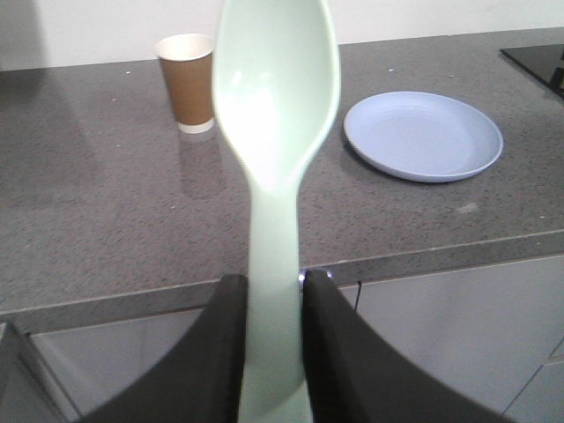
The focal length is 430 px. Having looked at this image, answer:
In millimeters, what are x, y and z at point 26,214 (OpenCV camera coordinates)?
(-308, 23, 555)

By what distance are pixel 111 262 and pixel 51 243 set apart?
8.3cm

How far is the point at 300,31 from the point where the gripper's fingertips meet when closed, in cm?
8.7

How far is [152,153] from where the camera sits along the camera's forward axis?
25.61 inches

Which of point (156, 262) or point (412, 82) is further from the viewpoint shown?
point (412, 82)

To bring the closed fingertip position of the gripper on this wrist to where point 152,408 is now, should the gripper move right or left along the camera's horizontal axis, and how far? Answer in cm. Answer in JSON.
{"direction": "left", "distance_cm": 1.7}

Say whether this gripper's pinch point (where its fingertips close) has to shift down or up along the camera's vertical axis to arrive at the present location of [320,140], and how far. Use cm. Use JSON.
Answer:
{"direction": "up", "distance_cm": 4.7}

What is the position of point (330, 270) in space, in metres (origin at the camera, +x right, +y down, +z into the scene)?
(0.067, 0.085, 0.499)

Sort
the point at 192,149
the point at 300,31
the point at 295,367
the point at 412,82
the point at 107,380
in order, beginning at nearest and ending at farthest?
1. the point at 295,367
2. the point at 300,31
3. the point at 107,380
4. the point at 192,149
5. the point at 412,82

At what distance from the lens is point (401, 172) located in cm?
57.1

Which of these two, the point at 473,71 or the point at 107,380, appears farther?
the point at 473,71

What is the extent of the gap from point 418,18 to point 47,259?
84.5 cm

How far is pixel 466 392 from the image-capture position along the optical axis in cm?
79.4

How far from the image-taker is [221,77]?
0.461 feet

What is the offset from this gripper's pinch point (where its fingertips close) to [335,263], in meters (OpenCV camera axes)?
(0.072, 0.045, 0.372)

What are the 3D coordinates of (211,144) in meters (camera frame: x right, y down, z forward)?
(-0.092, -0.078, 0.664)

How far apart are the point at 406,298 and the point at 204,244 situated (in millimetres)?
273

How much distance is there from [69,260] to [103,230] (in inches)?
2.07

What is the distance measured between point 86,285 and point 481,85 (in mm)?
727

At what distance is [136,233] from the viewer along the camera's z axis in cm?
52.9

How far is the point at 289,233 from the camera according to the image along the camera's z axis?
11.6cm

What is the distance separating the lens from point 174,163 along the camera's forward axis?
63.0 cm

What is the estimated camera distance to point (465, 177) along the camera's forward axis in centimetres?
57.6

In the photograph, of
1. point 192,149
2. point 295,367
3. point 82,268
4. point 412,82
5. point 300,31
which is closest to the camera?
point 295,367

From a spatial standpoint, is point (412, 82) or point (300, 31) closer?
point (300, 31)

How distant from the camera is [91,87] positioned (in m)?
0.808
